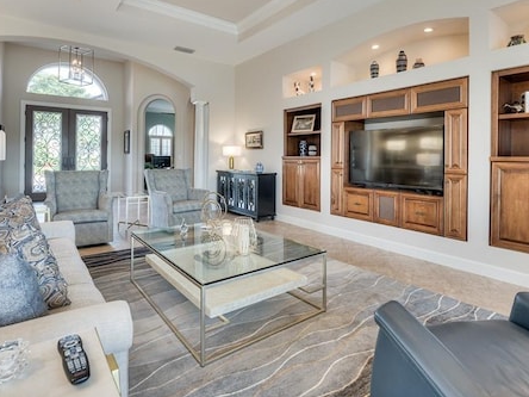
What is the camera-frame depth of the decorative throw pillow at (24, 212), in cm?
207.4
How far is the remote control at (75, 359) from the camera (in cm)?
90.9
